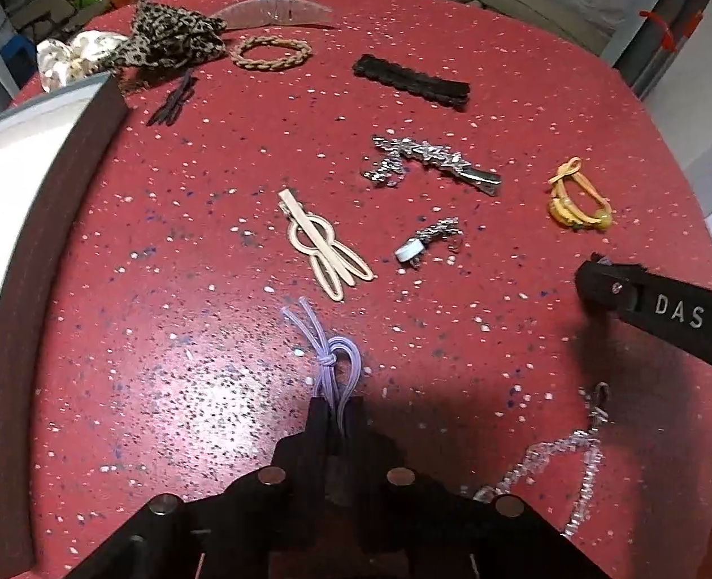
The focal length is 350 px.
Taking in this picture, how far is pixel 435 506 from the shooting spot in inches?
2.63

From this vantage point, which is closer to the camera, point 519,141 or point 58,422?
point 58,422

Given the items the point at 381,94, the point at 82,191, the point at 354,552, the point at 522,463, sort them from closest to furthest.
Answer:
the point at 354,552
the point at 522,463
the point at 82,191
the point at 381,94

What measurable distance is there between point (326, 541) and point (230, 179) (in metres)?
0.170

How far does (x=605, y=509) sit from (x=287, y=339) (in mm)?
183

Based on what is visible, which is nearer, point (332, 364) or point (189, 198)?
point (332, 364)

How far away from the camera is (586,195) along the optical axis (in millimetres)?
196

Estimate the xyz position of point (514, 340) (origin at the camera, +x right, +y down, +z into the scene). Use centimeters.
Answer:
(7.3, 2.2, 14.7)

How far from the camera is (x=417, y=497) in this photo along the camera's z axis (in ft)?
0.231

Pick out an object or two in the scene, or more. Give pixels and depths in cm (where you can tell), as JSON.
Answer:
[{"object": "red table", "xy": [176, 282], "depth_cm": 13.9}, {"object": "purple hair tie", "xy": [329, 353]}]

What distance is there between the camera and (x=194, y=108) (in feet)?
0.605

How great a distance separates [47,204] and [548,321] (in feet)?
0.851

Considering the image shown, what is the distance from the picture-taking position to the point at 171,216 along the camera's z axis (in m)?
0.151

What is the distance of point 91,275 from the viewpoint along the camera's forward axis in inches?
5.30

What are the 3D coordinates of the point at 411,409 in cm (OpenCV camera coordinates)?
(2.2, 4.7, 13.0)

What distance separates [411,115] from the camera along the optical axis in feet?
0.650

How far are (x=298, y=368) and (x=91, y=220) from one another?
0.140 metres

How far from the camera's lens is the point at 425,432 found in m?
0.127
